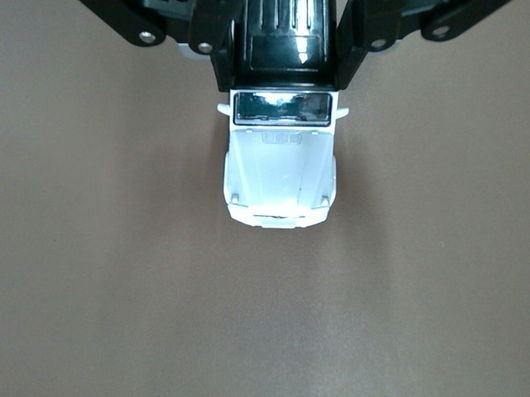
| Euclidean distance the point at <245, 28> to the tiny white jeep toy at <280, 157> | 5.5cm |
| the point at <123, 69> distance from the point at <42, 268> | 11.8cm |
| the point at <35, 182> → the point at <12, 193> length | 1.4cm |
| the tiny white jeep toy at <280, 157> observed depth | 13.5cm |
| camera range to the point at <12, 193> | 17.3cm |
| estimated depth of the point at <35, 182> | 17.4cm |
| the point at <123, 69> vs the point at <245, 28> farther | the point at <123, 69> |
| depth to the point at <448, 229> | 15.8cm |
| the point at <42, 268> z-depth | 16.5cm |
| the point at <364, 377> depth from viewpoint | 14.7cm |
